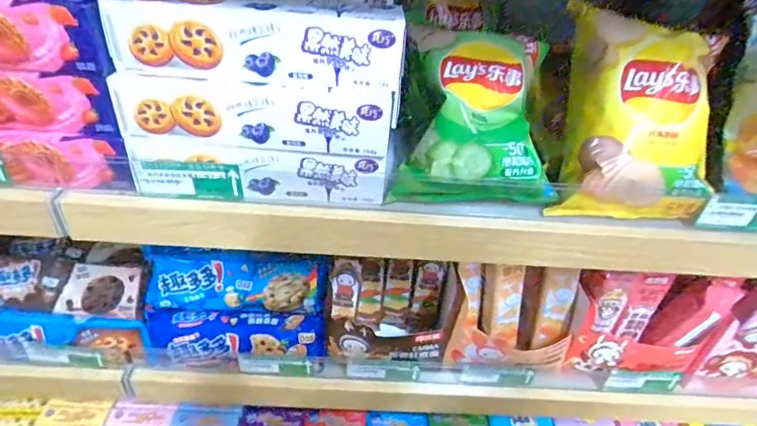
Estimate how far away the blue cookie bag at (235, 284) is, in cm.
59.6
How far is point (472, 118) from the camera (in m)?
0.421
